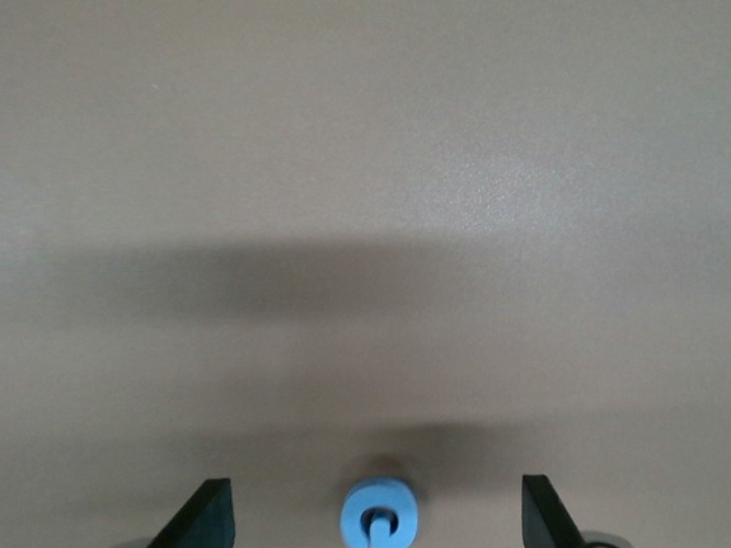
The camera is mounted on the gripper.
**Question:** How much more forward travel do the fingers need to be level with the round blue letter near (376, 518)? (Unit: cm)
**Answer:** 3.4 cm

